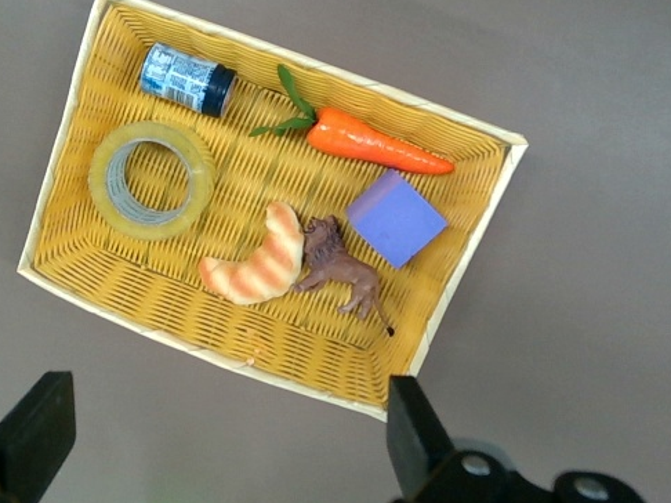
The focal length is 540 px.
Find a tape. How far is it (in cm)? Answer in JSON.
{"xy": [134, 219], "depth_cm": 50.3}
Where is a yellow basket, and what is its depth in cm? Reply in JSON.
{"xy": [290, 342], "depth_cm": 53.8}
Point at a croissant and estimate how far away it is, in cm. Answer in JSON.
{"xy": [257, 279], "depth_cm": 51.4}
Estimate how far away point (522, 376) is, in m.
0.550
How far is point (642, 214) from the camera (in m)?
0.515
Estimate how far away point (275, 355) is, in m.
0.521
